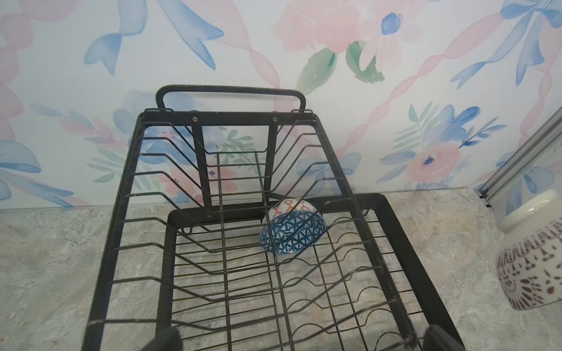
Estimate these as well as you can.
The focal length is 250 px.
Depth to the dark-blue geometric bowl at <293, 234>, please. 39.7 centimeters.
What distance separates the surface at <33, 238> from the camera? 44.0 centimeters.
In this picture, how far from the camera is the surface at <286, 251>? 43.3 centimeters.
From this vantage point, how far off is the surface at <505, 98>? 47.5 centimeters.
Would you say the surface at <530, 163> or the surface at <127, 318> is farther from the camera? The surface at <530, 163>.
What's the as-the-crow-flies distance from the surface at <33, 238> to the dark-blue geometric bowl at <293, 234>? 42.9 centimeters.
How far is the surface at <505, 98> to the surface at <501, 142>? 13.5 centimeters.
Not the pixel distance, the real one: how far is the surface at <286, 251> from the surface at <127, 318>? 25.4 centimeters.
